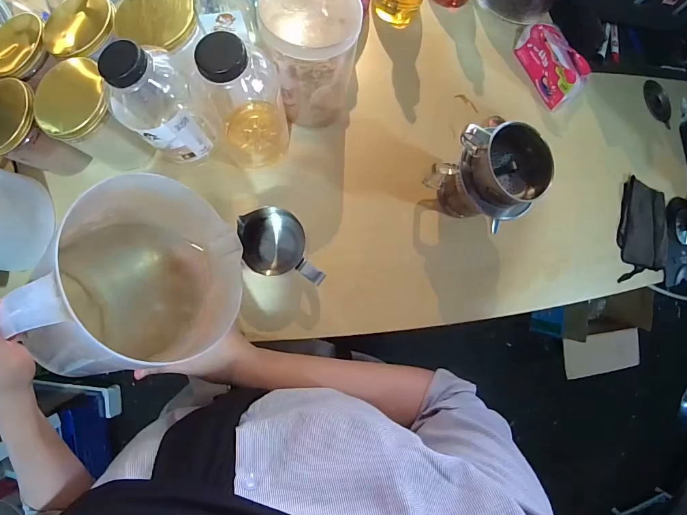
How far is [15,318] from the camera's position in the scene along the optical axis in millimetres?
211

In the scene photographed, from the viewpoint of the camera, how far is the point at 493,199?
0.390 metres

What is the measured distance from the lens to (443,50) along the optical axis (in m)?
0.536

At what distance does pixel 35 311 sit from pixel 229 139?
33.3 cm

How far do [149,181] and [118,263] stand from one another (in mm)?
149

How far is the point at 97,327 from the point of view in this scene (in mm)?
423

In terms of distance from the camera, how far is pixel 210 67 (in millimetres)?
286

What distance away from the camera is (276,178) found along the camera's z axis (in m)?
0.509

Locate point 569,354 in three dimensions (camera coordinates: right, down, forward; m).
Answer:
(0.796, 0.329, 1.265)

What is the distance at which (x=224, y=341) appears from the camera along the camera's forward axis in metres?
0.410

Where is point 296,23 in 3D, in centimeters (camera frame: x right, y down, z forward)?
(-2.9, -19.1, 30.4)

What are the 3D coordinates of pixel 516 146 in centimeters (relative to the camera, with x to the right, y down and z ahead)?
(18.7, -10.9, 40.3)

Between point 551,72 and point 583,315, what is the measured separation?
98.5cm

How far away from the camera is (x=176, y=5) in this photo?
33.5 cm

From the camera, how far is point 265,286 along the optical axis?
0.508 meters
